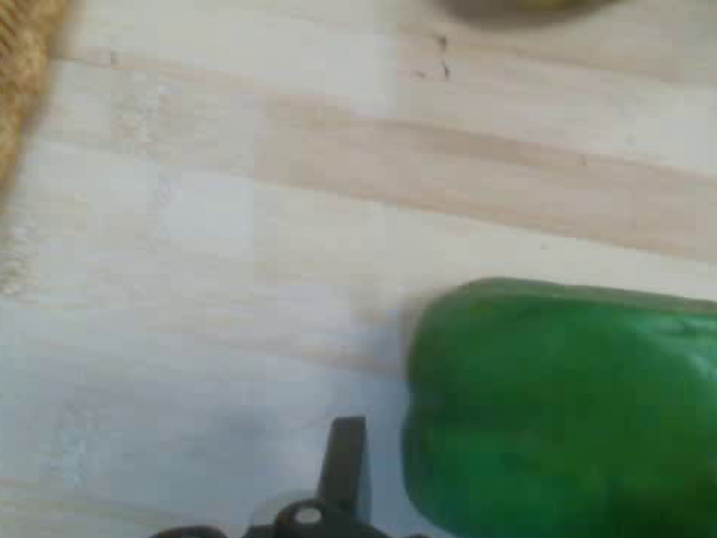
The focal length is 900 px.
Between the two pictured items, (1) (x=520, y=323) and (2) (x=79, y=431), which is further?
(2) (x=79, y=431)

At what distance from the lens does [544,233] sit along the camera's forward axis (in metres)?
0.243

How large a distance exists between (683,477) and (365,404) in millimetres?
100

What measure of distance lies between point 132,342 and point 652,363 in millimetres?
146

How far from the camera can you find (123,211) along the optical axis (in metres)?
0.255

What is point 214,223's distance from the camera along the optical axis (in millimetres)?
252

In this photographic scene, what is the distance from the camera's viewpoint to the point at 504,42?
0.248 meters

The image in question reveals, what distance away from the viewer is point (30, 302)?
10.06 inches

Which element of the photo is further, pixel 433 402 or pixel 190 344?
pixel 190 344

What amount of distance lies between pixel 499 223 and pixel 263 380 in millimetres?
77

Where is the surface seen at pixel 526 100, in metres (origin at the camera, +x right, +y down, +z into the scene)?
(0.046, -0.046, 0.246)

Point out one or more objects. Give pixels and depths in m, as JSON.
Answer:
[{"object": "green bell pepper", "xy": [592, 429], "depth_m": 0.166}]

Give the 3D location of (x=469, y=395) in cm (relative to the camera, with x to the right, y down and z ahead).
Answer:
(2.2, 2.5, 17.5)

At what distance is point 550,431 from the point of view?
0.169m

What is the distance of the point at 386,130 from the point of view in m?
0.250

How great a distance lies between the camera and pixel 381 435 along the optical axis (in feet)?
0.796

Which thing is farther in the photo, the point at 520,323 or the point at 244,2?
the point at 244,2

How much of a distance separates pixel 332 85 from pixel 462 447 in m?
0.118
